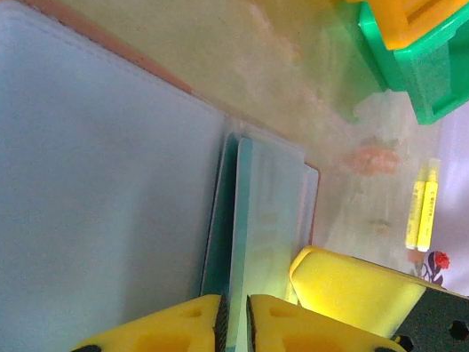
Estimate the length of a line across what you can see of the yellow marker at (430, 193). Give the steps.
True span ≈ 13.7 cm
Opposite edges: (422, 251), (436, 159)
Span in the image = √((436 - 422)² + (251 - 159)²) = 93 px
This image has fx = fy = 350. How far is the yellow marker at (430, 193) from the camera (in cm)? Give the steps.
Depth = focal length · true span / span in the image = 350 · 13.7 / 93 = 51.6 cm
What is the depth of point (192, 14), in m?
0.097
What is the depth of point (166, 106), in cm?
8.6
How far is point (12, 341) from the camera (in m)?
0.064
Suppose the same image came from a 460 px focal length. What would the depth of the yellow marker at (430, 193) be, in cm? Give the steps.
Depth = focal length · true span / span in the image = 460 · 13.7 / 93 = 67.8 cm
